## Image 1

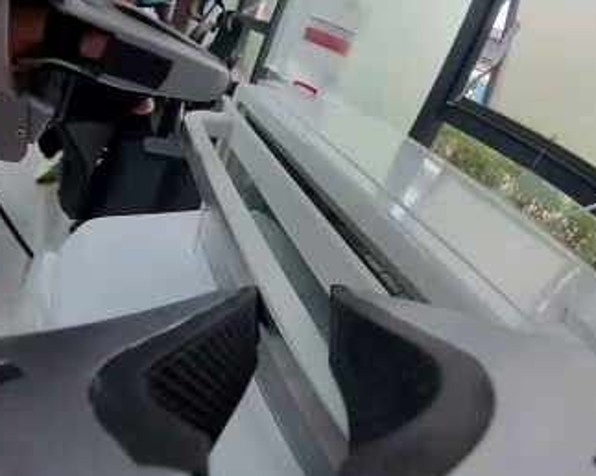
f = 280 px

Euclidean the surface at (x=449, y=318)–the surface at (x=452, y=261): 6.1 cm
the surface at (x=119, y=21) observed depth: 9.0 cm
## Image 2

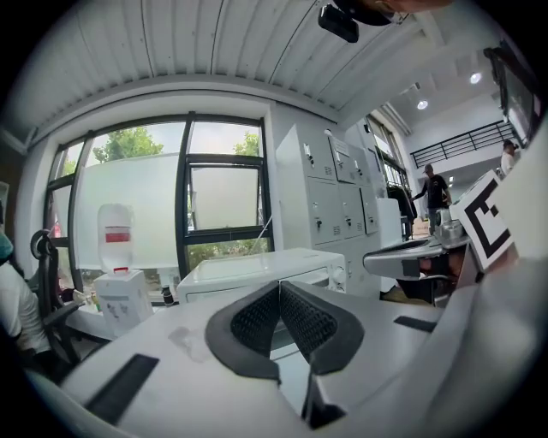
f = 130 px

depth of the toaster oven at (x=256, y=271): 27.7 cm
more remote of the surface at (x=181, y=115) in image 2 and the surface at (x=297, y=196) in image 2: The surface at (x=181, y=115) in image 2
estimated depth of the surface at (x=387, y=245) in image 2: 107.3 cm
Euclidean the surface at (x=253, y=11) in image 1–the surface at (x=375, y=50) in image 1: 173.7 cm
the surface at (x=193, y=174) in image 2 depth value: 123.0 cm
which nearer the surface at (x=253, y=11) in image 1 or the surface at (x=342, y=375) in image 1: The surface at (x=342, y=375) in image 1
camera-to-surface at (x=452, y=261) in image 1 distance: 12.7 cm
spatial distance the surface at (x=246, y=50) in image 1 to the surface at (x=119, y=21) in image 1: 288.6 cm
